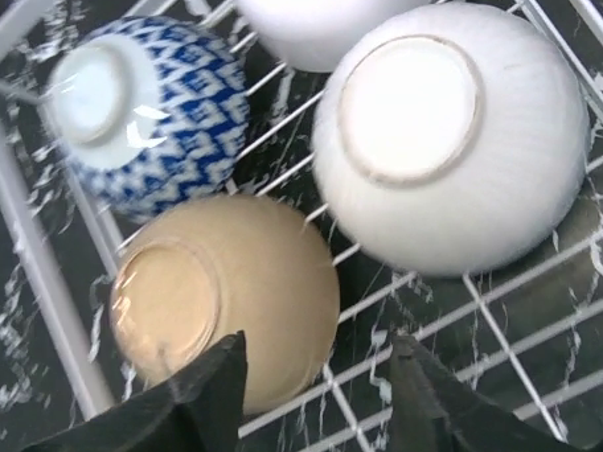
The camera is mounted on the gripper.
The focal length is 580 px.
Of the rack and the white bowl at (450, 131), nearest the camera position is the white bowl.
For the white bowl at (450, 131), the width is 0.11 m.
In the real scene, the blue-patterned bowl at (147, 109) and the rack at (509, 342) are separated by 0.22 m, point to point.
